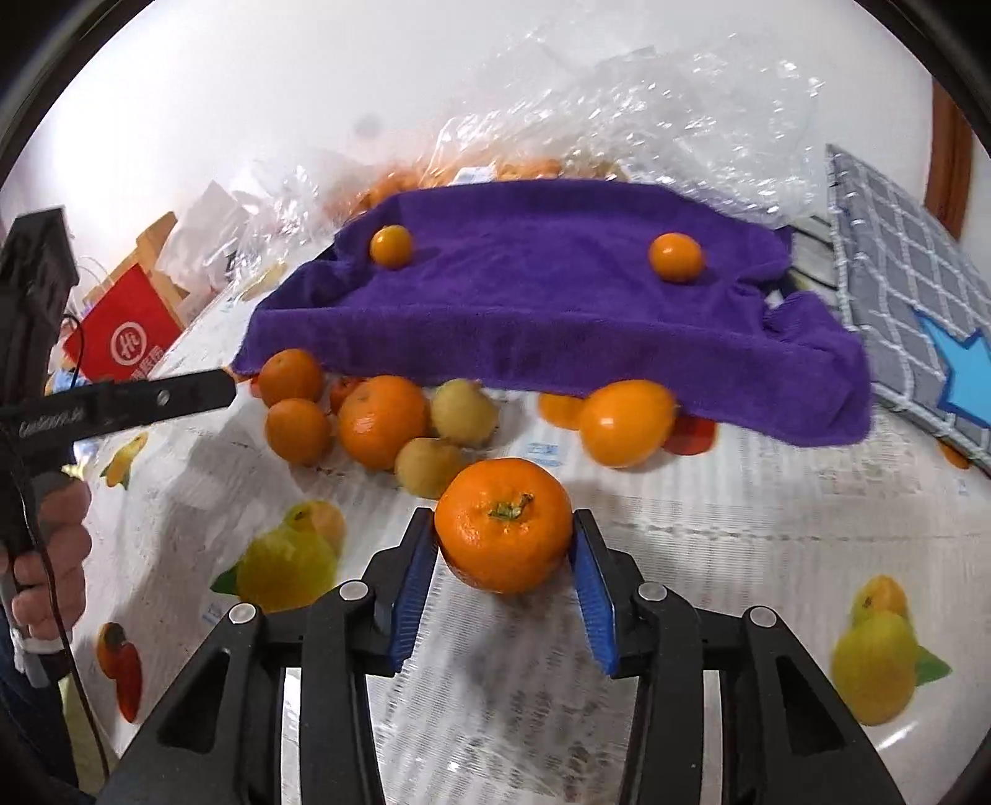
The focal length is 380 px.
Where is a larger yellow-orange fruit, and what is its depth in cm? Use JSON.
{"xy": [503, 515], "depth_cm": 10.3}
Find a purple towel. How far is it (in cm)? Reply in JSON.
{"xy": [531, 286], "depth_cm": 22.7}
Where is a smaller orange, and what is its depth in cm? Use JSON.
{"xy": [390, 249], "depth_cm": 25.9}
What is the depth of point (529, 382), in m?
0.173
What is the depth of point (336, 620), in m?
0.065
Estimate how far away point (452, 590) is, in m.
0.124
